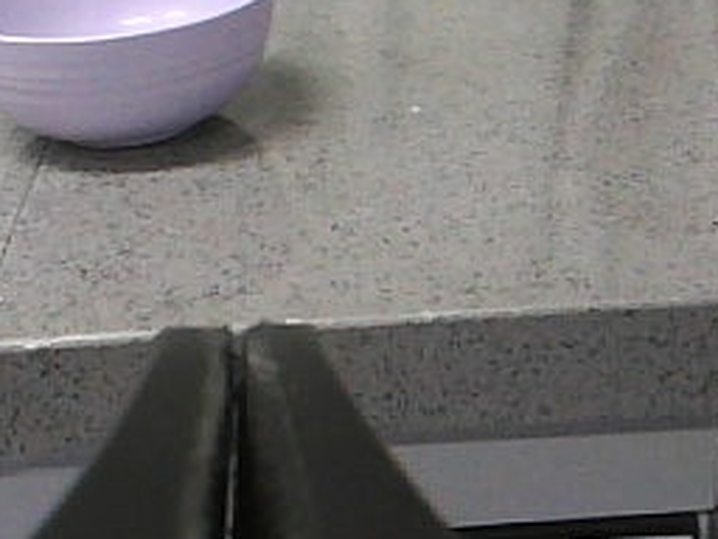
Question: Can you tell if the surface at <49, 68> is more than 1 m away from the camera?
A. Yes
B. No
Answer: B

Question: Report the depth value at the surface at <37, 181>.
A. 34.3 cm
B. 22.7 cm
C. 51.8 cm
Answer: C

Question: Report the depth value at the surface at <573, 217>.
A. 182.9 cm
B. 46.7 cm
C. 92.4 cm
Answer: B

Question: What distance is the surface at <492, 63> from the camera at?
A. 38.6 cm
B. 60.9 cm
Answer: B

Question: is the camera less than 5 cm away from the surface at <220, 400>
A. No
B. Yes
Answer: A

